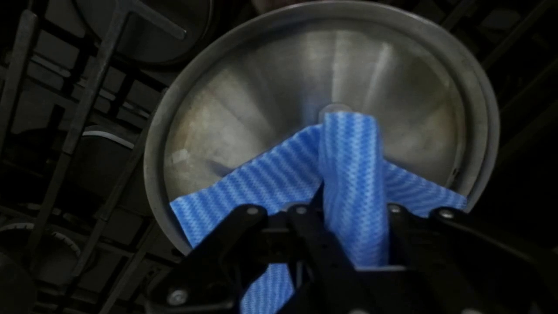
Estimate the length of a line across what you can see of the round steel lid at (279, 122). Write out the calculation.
Actual size ~ 19.4 cm
Endpoints: (145, 144), (492, 89)
Apparent size = sqrt((492 - 145)**2 + (144 - 89)**2) = 351 px
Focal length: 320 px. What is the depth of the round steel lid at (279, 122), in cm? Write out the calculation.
Distance = focal length * actual size / apparent size = 320 * 19.4 / 351 = 17.7 cm
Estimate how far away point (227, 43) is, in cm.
17.1
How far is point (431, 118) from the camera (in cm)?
19.0
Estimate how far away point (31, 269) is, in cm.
35.4
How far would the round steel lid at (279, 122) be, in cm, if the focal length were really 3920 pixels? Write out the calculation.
Distance = focal length * actual size / apparent size = 3920 * 19.4 / 351 = 216.7 cm
